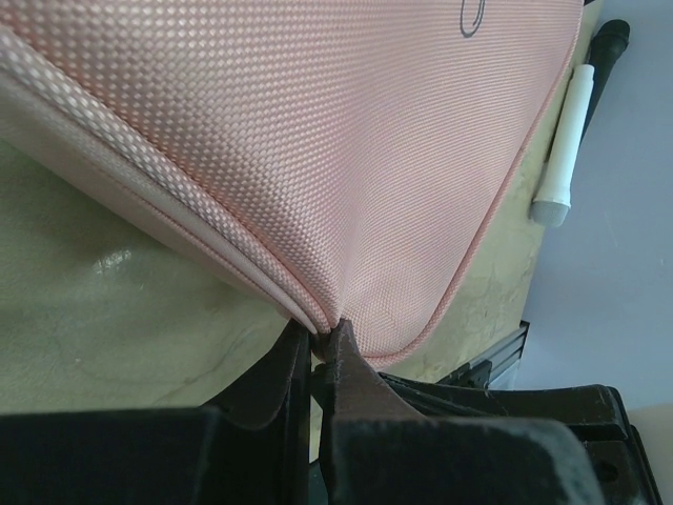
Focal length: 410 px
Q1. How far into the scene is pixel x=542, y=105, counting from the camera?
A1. approx. 8.6 in

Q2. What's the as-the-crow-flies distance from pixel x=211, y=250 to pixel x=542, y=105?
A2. approx. 7.9 in

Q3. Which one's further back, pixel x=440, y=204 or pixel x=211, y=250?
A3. pixel x=440, y=204

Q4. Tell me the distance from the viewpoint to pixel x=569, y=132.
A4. approx. 22.4 in

